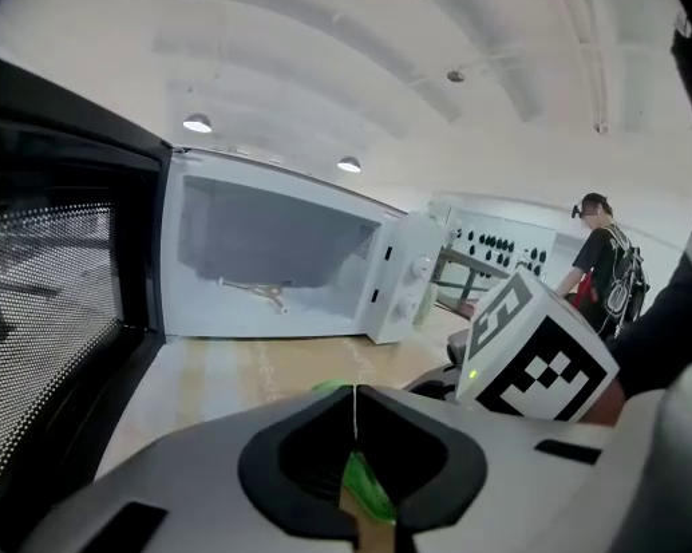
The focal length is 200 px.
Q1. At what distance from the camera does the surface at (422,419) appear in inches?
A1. 2.5

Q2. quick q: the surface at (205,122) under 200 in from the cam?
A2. Yep.

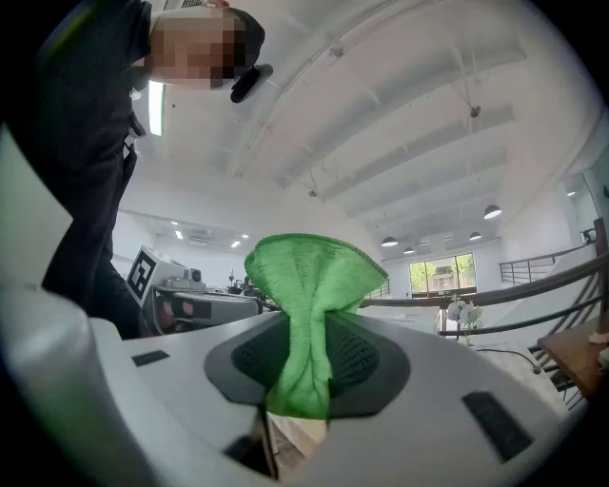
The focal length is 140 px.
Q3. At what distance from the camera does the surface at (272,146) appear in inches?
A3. 94.3

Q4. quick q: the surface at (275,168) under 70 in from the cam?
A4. Nope.

